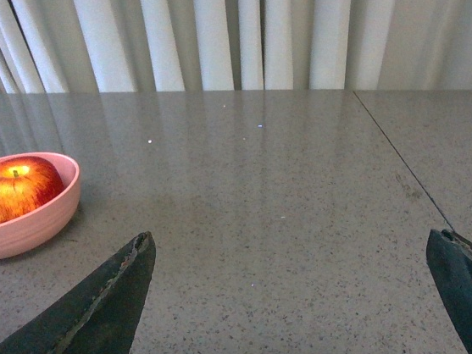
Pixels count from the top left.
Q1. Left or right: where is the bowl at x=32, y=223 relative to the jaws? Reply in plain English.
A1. Relative to the gripper, the bowl at x=32, y=223 is on the left.

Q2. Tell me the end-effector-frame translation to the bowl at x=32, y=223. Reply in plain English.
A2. Measured from the fingertips in gripper coordinates, the bowl at x=32, y=223 lies 20.1 cm left, 12.2 cm down and 15.0 cm forward.

